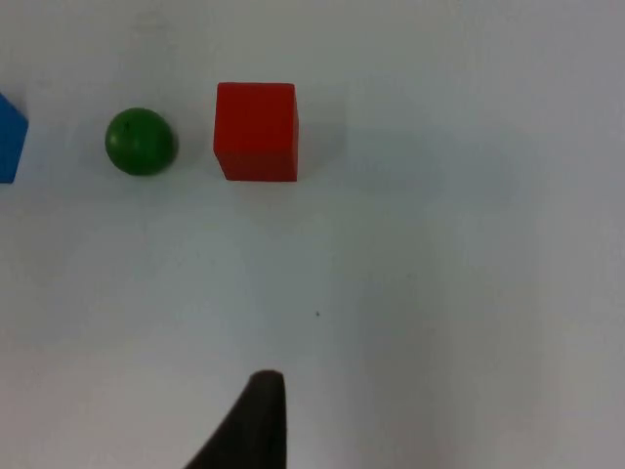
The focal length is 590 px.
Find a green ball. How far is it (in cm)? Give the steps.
Position in the image: (140, 142)
Edges: (110, 160), (169, 124)
Size in the image = √((169 - 110)² + (160 - 124)²) = 69 px
Real size ≈ 4.5 cm
Distance = focal length × real size / size in the image = 590 × 4.5 / 69 = 38.5 cm
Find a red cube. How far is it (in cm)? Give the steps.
Position in the image: (255, 132)
Edges: (255, 181), (256, 83)
Size in the image = √((256 - 255)² + (181 - 83)²) = 98 px
Real size ≈ 6.5 cm
Distance = focal length × real size / size in the image = 590 × 6.5 / 98 = 39.1 cm
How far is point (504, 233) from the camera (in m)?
0.39
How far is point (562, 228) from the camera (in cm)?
38.9
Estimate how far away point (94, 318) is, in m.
0.38
